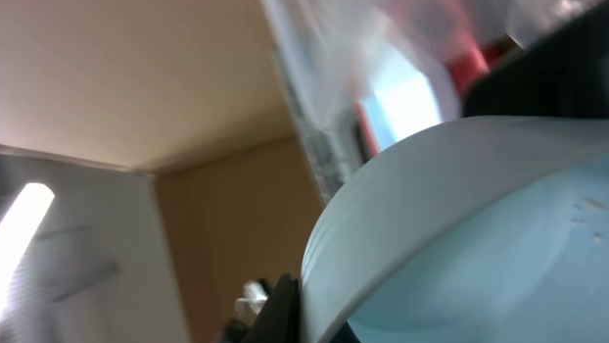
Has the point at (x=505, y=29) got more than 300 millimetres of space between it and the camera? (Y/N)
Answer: N
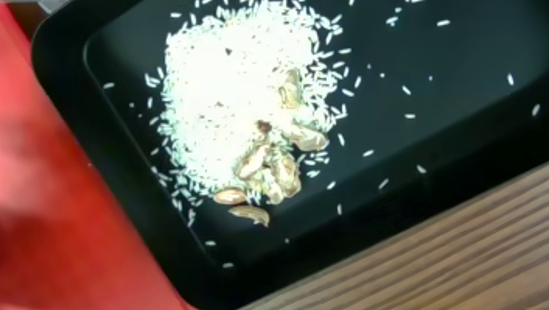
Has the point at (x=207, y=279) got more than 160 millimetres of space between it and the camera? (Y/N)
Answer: Y
